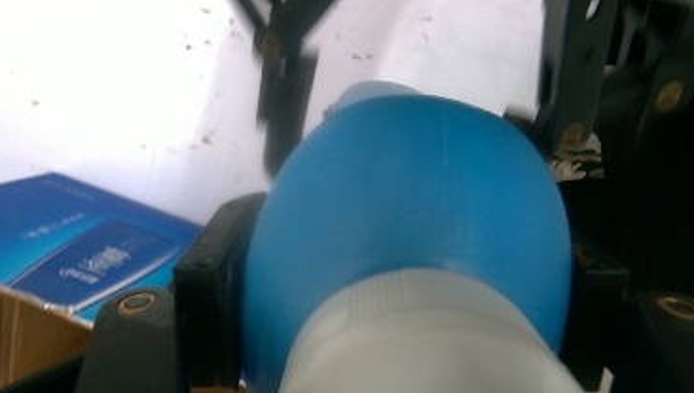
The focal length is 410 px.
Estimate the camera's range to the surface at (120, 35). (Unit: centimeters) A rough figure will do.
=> The surface at (120, 35) sits about 33 centimeters away.
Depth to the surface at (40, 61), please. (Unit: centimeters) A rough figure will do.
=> Roughly 34 centimeters from the viewpoint.
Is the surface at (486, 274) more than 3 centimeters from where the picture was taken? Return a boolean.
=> true
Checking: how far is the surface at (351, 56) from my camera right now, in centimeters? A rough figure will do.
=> Approximately 33 centimeters.
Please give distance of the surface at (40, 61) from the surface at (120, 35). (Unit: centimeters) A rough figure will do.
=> They're about 8 centimeters apart.
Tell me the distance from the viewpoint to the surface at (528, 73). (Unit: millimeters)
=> It's 325 millimeters away.
